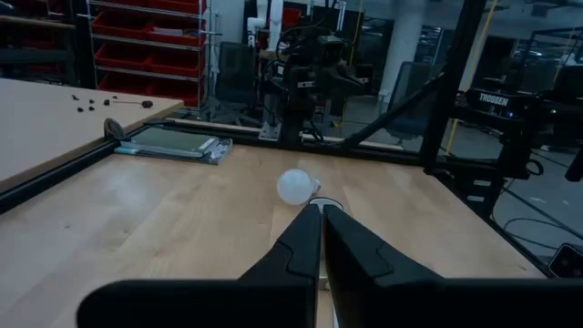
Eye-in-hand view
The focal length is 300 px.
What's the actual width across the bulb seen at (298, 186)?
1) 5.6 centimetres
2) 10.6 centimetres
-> 1
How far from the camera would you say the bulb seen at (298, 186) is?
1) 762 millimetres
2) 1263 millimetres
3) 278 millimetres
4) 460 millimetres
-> 4
